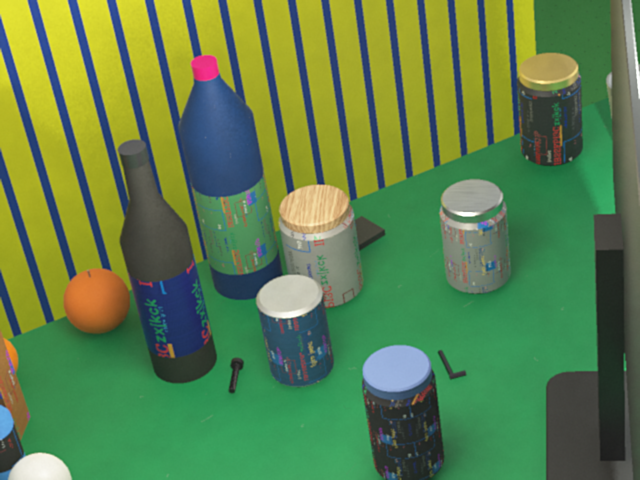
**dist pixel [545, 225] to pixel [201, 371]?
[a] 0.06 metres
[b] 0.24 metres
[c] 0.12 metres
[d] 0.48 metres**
[d] 0.48 metres

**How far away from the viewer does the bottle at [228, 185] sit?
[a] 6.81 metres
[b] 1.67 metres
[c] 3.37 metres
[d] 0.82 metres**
[b] 1.67 metres

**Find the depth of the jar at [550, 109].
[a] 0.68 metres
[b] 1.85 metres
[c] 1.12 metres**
[b] 1.85 metres

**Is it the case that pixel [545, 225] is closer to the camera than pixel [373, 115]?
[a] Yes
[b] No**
[a] Yes

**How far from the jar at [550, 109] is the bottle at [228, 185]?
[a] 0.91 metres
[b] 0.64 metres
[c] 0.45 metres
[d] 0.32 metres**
[c] 0.45 metres

